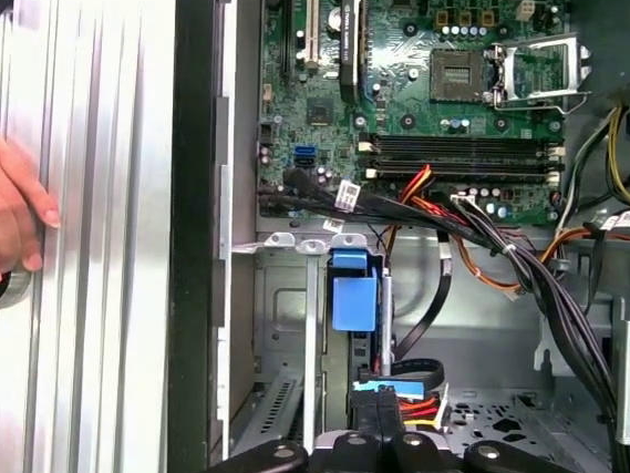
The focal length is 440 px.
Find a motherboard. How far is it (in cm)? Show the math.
Location: (383, 73)
Edges: (261, 87), (529, 95)
Span in pixels = √((529 − 261)² + (95 − 87)²) = 268 px
Physical span ≈ 21.4 cm
Distance from the camera = focal length × physical span ÷ span in pixels = 440 × 21.4 ÷ 268 = 35.1 cm
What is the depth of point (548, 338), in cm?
30.9
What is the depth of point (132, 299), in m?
0.377
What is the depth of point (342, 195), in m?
0.283
